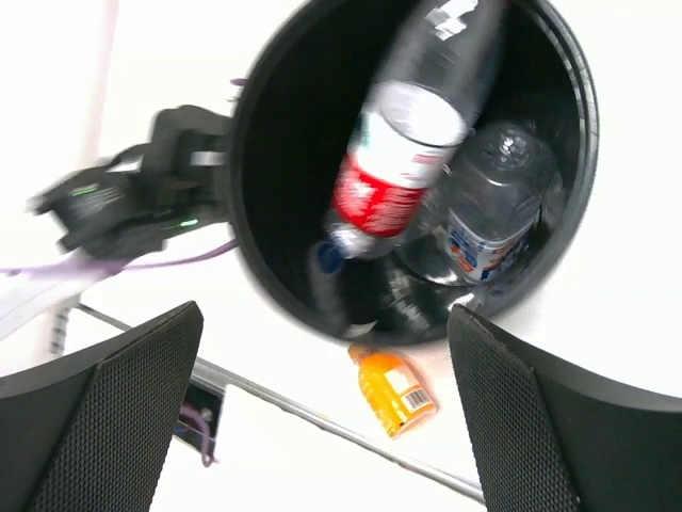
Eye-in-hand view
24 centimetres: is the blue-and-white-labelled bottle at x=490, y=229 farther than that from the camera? yes
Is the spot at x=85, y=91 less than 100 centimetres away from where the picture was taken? yes
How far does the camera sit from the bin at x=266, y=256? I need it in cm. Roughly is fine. 31 centimetres
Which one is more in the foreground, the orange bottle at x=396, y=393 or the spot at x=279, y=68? the spot at x=279, y=68
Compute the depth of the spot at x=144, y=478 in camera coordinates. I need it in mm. 107 millimetres
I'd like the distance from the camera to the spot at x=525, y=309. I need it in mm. 455 millimetres
